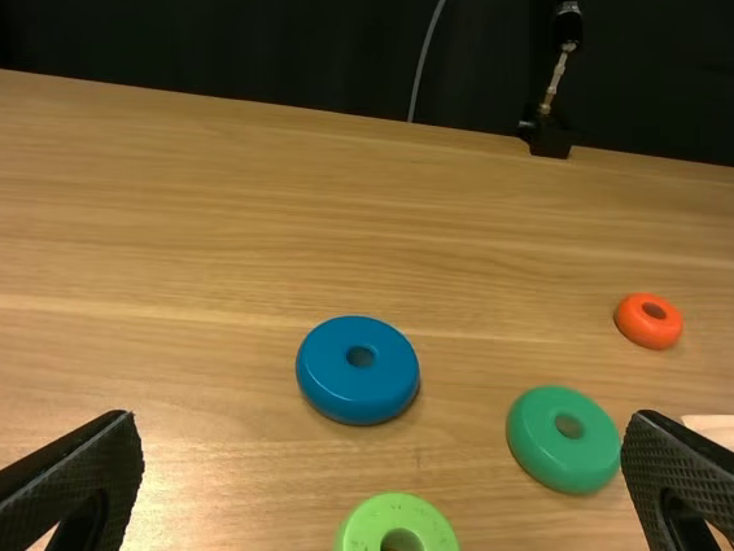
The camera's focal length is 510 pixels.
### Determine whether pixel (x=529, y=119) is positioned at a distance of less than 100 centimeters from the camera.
yes

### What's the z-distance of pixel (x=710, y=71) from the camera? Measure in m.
0.68 meters

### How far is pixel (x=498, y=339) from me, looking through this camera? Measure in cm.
33 centimeters

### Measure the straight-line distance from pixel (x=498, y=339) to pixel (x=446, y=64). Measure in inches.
18 inches

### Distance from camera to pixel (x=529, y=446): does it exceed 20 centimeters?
yes

